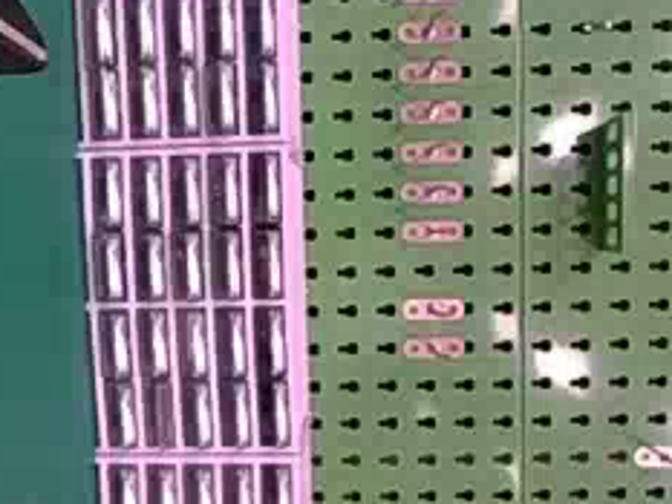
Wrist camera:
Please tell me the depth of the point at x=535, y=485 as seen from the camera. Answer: 793 millimetres.
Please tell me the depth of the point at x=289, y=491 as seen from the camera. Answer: 656 millimetres.
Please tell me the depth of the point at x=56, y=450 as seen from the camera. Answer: 591 millimetres.
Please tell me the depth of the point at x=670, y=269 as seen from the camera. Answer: 779 millimetres.
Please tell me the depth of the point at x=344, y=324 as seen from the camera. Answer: 802 millimetres.
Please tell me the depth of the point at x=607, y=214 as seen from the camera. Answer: 748 millimetres.
